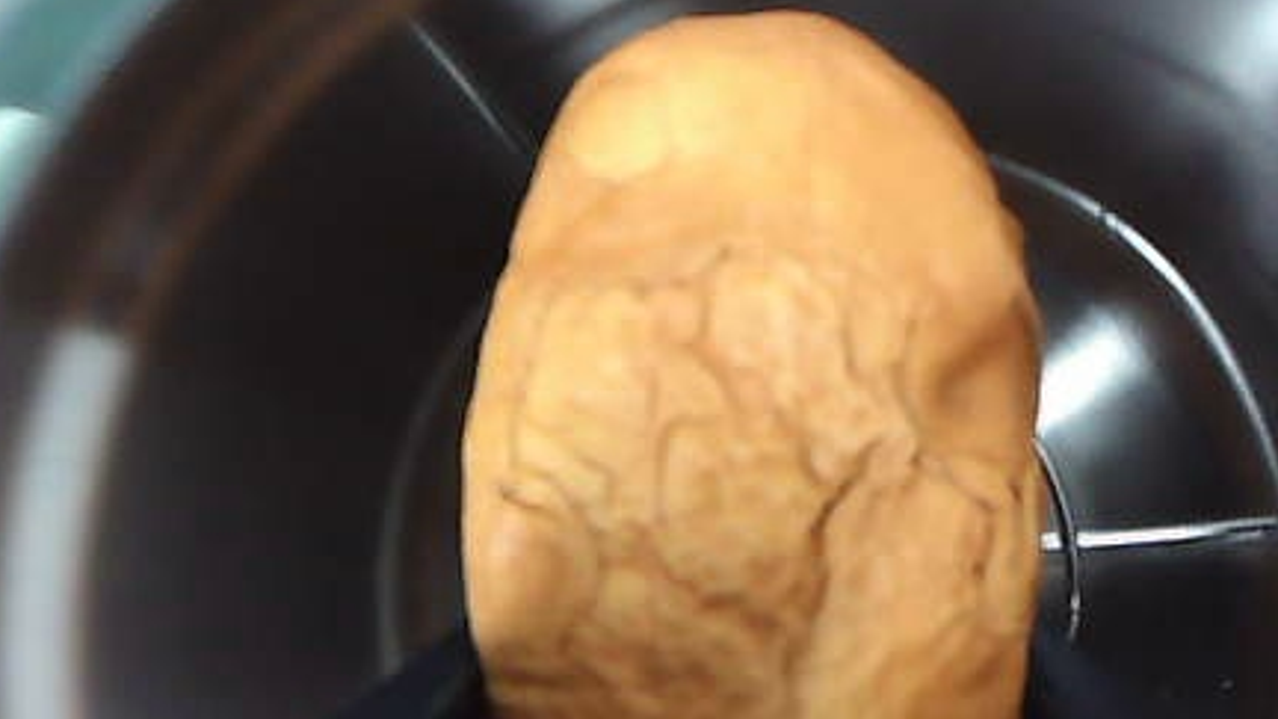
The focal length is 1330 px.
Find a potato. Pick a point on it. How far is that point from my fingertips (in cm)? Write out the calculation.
Where the fingertips would meet: pixel (750, 659), depth ≈ 12.3 cm
Potato: pixel (752, 474), depth ≈ 10.4 cm
Forward = object depth - fingertip depth = 10.4 - 12.3 = -1.9 cm
Right of the fingertips ≈ 0.0 cm
Down from the fingertips ≈ -1.9 cm
Distance = √(forward² + right² + down²) = √((-1.9)² + 0.0² + (-1.9)²) = 2.7 cm
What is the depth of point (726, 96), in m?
0.115
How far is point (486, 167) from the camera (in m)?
0.159
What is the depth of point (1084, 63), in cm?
14.6
